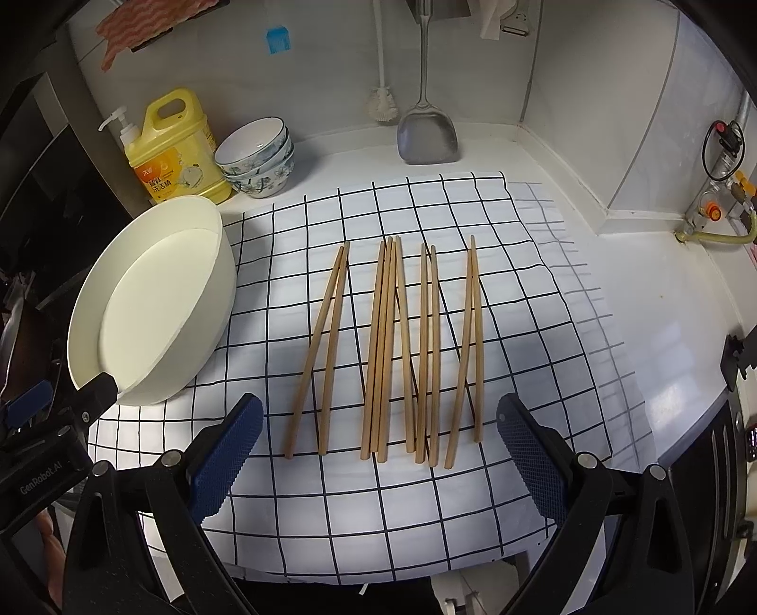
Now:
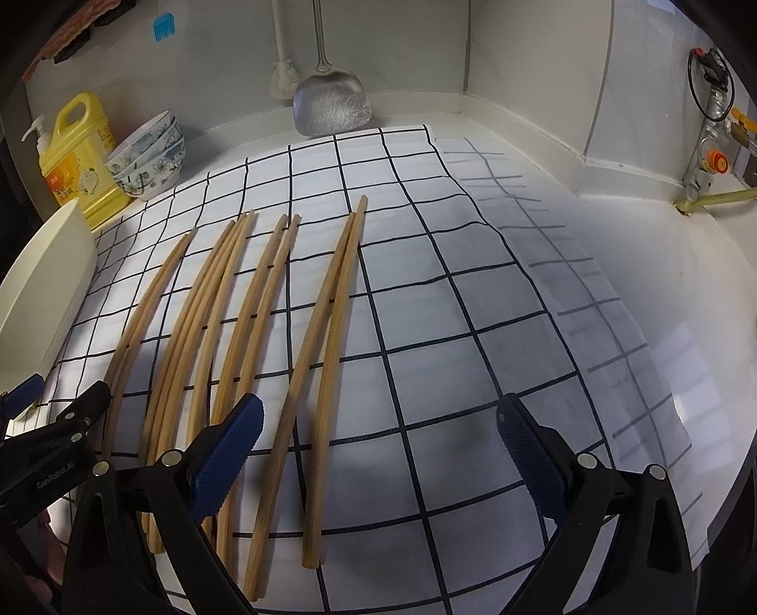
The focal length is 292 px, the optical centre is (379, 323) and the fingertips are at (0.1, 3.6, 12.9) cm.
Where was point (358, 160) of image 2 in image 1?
[460, 200]
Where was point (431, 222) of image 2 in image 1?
[514, 261]
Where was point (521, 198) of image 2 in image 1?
[562, 241]
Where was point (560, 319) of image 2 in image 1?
[577, 325]
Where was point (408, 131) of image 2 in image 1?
[491, 178]
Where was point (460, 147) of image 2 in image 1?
[525, 194]
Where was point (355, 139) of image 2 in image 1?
[456, 181]
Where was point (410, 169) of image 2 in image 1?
[496, 212]
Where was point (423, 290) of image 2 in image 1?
[514, 306]
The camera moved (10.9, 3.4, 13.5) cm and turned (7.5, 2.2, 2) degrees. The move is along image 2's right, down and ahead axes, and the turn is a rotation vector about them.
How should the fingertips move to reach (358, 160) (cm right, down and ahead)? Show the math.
Match in image 1: (460, 200)
Lens distortion: too large to triangulate
Estimated depth ≈ 24.4 cm
Right of the camera ≈ -2.0 cm
Down from the camera ≈ -15.4 cm
Offset = (right, down, depth) − fingertips = (-2.0, -15.4, 24.4) − (0.1, 3.6, 12.9) = (-2.1, -19.0, 11.5) cm
Would closing now pinch that exact spot? no
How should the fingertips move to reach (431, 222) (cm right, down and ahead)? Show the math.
Match in image 1: (514, 261)
Lens distortion: small
Without the rotation = (514, 261) rotated by (-7.5, -2.2, -2) degrees = (497, 296)
Disparity in y = 296 − 222 = 74 px
Pixels from centre = 296 − 323 = -27 px
Depth = (focal length × move down − pixels from centre × move ahead) / disparity = (292 × 3.4 − (-27) × 13.5) / 74 = (992.8 − (-364.5)) / 74 = 1357.3 / 74 = 18.3 cm
Right of the camera ≈ 3.4 cm
Down from the camera ≈ -6.7 cm
Offset = (right, down, depth) − fingertips = (3.4, -6.7, 18.3) − (0.1, 3.6, 12.9) = (3.3, -10.3, 5.4) cm
Would closing now pinch that exact spot? no
